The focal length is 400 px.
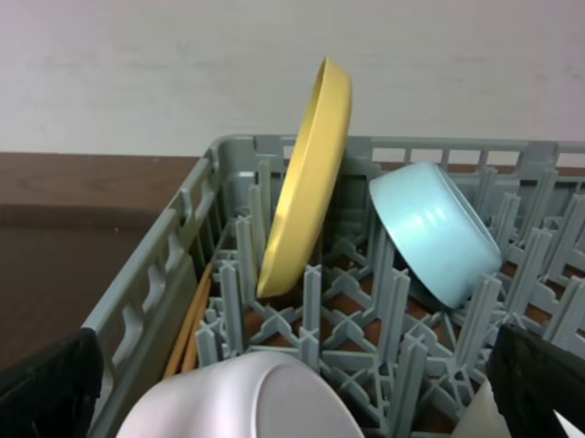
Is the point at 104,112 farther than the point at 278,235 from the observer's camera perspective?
Yes

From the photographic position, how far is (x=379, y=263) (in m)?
0.304

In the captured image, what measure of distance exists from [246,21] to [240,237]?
1.179ft

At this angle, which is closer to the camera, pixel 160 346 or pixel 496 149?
pixel 160 346

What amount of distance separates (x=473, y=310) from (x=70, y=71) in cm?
61.6

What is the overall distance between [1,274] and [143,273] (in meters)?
0.238

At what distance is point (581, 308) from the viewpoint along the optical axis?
0.791ft

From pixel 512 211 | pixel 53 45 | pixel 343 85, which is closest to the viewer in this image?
pixel 343 85

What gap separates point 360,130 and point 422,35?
0.148 meters

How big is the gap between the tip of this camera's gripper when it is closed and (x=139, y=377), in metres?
0.169

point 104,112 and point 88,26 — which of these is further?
point 104,112

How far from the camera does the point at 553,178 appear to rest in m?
0.412

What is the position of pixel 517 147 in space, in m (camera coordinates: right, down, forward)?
(0.230, -0.073, 0.404)

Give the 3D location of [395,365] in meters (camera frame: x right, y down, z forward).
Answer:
(0.072, 0.103, 0.278)

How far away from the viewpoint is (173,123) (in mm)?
604

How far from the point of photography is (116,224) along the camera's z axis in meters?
0.452

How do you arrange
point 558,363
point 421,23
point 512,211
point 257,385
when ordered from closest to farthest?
point 558,363 → point 257,385 → point 512,211 → point 421,23

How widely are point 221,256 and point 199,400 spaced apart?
10.14 inches

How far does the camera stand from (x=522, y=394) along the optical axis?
84mm

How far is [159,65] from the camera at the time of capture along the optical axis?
56.1 cm

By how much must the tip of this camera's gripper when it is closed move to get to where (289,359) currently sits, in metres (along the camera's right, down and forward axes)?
(0.000, 0.024, 0.070)

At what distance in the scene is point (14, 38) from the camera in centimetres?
56.1

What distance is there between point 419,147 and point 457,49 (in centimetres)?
20.3

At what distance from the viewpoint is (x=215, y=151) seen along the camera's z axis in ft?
1.297

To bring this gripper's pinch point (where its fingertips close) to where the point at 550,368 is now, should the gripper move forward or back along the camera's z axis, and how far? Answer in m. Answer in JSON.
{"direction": "back", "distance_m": 0.020}

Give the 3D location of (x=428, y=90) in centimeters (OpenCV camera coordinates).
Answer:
(18.9, -17.9, 54.9)

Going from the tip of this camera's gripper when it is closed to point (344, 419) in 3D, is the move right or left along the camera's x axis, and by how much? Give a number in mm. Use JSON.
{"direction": "right", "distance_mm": 24}
